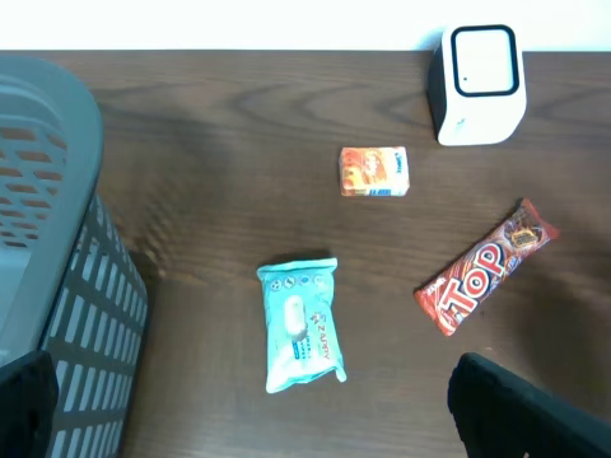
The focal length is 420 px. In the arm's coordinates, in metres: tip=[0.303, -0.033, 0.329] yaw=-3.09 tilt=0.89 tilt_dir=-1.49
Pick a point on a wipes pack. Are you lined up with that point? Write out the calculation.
Wipes pack: pixel (304, 356)
Spot straight below the gripper: (259, 411)
Offset right in the image: about 0.044 m
Offset up in the image: about 0.048 m
Image right, in the arm's axes = (cos(yaw), sin(yaw)) = (cos(-3.09), sin(-3.09)) = (-0.999, -0.052)
Image up, in the arm's axes = (-sin(yaw), cos(yaw)) = (0.052, -0.999)
Move = offset right * image right + offset up * image up = 0.044 * (-0.999, -0.052) + 0.048 * (0.052, -0.999) = (-0.041, -0.050) m
Goal = tip + move = (0.303, -0.033) + (-0.041, -0.050) = (0.262, -0.083) m
Distance to move = sqrt((-0.041)^2 + (-0.050)^2) = 0.065 m
Lined up (within 0.02 m)? 0.065 >= 0.02, so no
